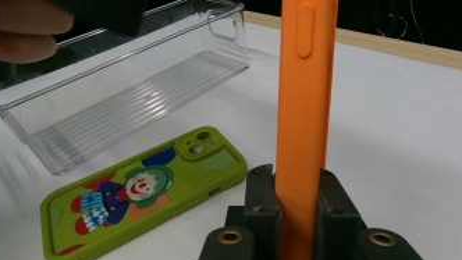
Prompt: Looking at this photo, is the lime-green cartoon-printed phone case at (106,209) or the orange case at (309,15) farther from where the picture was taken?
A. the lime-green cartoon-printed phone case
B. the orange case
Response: A

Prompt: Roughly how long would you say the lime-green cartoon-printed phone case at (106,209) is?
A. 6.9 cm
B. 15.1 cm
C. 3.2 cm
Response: B

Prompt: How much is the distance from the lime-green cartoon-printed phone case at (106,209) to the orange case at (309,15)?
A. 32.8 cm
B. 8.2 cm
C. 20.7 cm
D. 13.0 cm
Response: C

